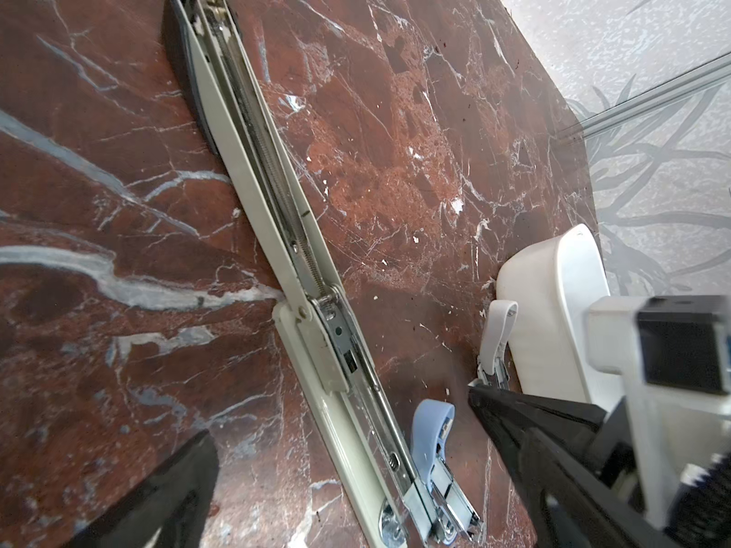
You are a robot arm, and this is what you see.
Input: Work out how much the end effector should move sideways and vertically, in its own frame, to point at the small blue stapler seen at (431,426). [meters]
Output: 0.036 meters right; 0.056 meters down
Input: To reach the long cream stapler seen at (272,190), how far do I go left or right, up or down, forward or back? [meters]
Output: 0.042 meters left; 0.056 meters up; 0.080 meters forward
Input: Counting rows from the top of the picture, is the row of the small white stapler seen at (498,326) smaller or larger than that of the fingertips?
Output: smaller
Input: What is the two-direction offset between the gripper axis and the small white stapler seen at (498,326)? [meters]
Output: 0.106 meters right; 0.058 meters down
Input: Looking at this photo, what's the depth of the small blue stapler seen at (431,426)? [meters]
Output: 0.166 meters
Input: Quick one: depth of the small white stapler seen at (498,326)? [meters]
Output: 0.245 meters
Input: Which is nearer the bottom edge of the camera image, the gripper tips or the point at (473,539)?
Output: the point at (473,539)
